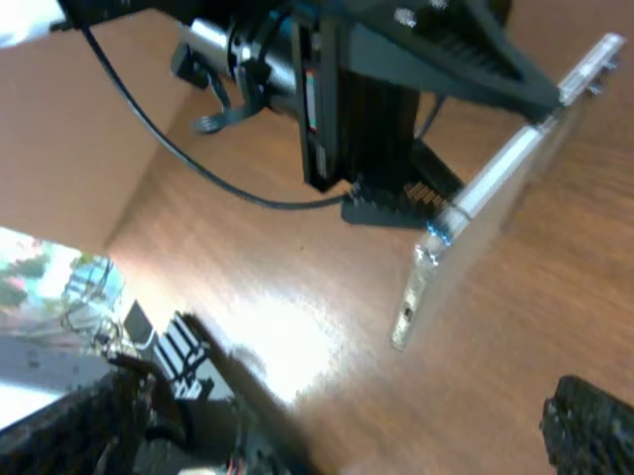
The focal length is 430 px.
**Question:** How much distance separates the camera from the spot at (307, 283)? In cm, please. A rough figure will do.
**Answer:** 47 cm

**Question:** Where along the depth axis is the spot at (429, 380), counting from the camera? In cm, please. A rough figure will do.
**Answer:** 34 cm

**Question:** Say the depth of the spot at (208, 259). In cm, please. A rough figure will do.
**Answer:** 61 cm

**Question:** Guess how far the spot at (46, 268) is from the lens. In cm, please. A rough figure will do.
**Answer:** 255 cm

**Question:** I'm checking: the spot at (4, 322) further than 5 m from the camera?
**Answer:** no

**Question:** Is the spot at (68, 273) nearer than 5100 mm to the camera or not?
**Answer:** yes

